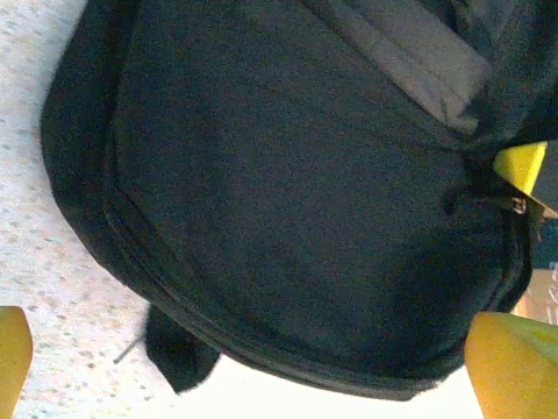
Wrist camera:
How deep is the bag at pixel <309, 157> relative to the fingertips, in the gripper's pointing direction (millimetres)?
roughly 175 millimetres
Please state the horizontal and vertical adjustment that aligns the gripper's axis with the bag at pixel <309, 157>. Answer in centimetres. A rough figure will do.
4 centimetres to the right; 4 centimetres down
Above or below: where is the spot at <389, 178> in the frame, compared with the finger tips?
above
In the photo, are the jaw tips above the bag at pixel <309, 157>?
no
